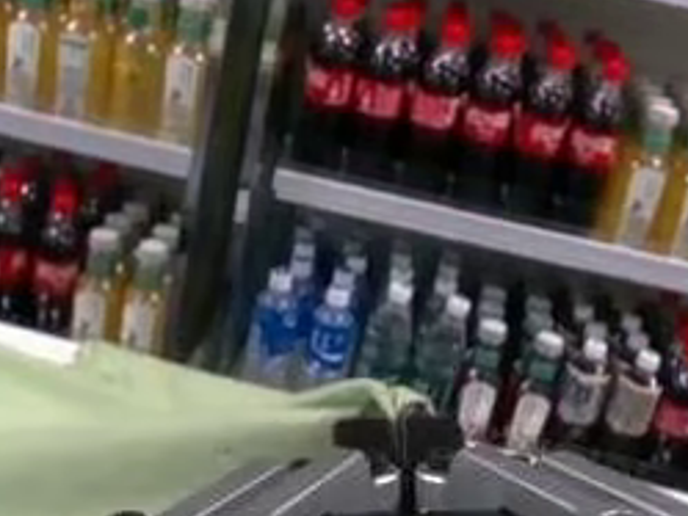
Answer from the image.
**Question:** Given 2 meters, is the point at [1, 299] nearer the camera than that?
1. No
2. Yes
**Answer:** 2.

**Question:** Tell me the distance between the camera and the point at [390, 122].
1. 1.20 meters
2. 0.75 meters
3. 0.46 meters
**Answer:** 1.

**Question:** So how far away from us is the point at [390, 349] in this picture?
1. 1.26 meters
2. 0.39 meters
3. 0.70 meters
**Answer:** 1.

